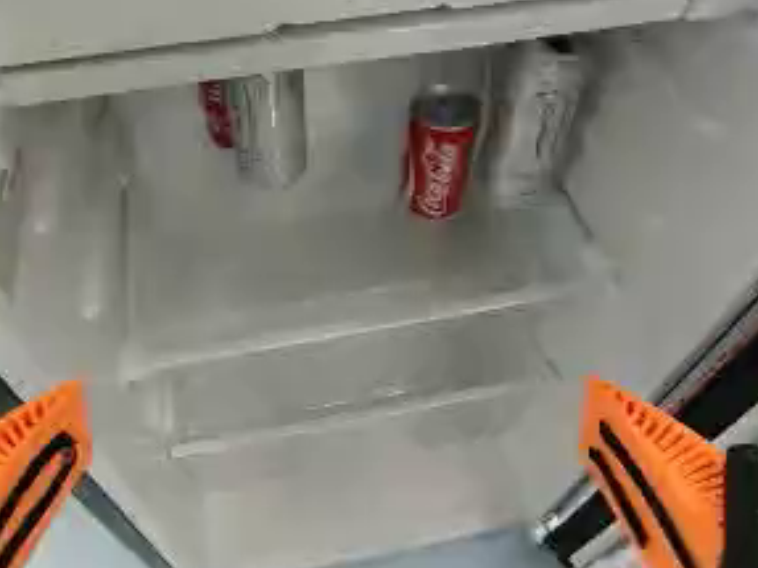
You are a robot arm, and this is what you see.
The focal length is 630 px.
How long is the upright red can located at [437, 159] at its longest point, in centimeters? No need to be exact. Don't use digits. Eleven centimetres.
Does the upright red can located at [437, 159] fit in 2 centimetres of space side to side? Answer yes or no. No.
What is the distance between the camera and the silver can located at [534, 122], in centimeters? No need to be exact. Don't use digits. Forty-eight centimetres.
